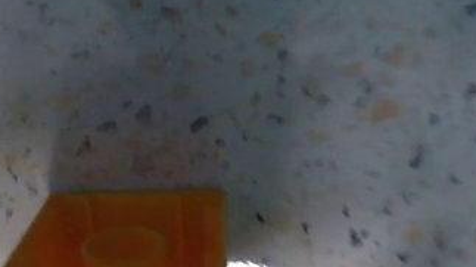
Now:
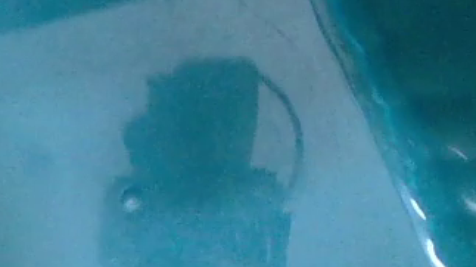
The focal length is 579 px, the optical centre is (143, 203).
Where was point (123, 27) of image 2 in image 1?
out of view
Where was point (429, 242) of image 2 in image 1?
out of view
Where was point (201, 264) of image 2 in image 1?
out of view
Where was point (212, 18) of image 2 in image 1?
out of view
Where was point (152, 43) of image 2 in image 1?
out of view
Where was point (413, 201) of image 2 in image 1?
out of view
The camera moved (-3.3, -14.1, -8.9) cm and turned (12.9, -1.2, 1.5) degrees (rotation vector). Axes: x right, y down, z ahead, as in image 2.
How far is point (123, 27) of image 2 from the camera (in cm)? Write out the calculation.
Match in image 1: out of view, so can't triangulate
Depth by eye ≈ 15.1 cm
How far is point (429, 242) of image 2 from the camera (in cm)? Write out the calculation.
Match in image 1: out of view, so can't triangulate
Depth by eye ≈ 15.1 cm
